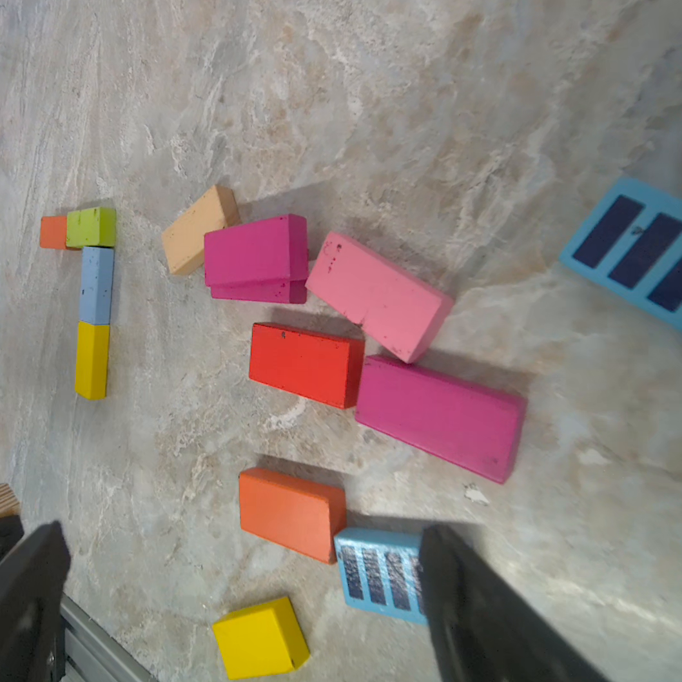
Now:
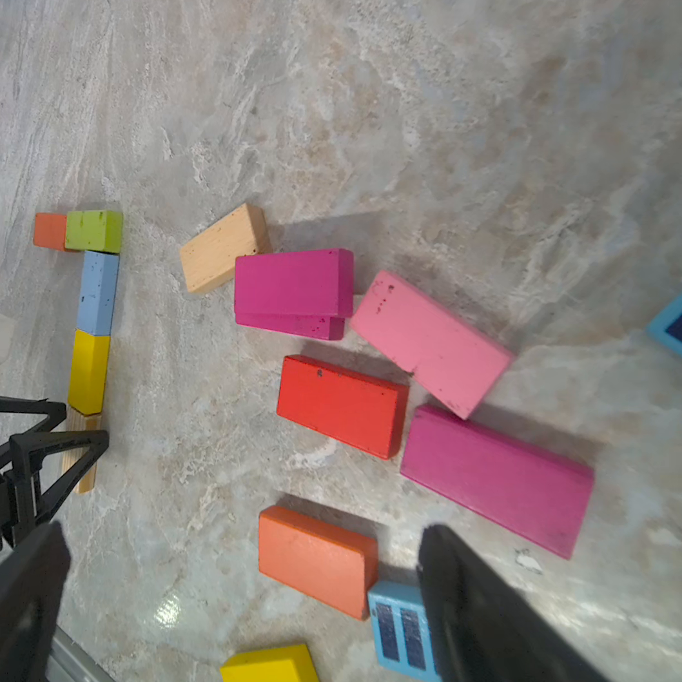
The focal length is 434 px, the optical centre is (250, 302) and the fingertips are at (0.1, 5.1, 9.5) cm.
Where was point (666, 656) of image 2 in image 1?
[600, 570]
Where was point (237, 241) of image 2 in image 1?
[209, 220]
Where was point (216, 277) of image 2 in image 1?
[193, 257]
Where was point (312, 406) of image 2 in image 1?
[280, 368]
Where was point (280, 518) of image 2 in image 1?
[258, 477]
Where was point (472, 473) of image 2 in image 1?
[420, 415]
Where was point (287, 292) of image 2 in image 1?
[247, 261]
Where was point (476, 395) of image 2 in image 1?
[416, 338]
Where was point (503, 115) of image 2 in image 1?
[432, 75]
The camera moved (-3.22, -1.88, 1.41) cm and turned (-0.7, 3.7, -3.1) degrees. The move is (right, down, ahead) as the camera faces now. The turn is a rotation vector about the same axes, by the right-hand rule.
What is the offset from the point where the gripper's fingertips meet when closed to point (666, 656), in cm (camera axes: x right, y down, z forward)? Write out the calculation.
Match in image 1: (600, 570)
Lens distortion: small
Without the rotation = (600, 570) rotated by (0.7, -3.7, 3.1) degrees = (540, 567)
Parallax in x = 540 - 666 = -126 px
Pixels from centre = 540 - 250 = 290 px
Depth = (focal length * move right - pixels from centre * move ahead) / parallax = (434 * (-3.22) - 290 * 1.41) / (-126) = (-1397.48 - 408.9) / (-126) = -1806.38 / (-126) = 14.3 cm
Right of the camera: about 13.8 cm
Down from the camera: about 10.9 cm
Offset = (right, down, depth) - fingertips = (13.8, 10.9, 14.3) - (0.1, 5.1, 9.5) = (13.7, 5.8, 4.8) cm
Would closing now pinch that exact spot? no
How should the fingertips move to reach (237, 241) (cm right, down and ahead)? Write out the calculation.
Match in image 1: (209, 220)
Lens distortion: small
Without the rotation = (209, 220) rotated by (0.7, -3.7, 3.1) degrees = (185, 211)
Parallax in x = 185 - 237 = -52 px
Pixels from centre = 185 - 250 = -65 px
Depth = (focal length * move right - pixels from centre * move ahead) / parallax = (434 * (-3.22) - (-65) * 1.41) / (-52) = (-1397.48 - (-91.65)) / (-52) = -1305.83 / (-52) = 25.1 cm
Right of the camera: about -0.8 cm
Down from the camera: about -3.3 cm
Offset = (right, down, depth) - fingertips = (-0.8, -3.3, 25.1) - (0.1, 5.1, 9.5) = (-0.9, -8.4, 15.6) cm
Would closing now pinch that exact spot? no
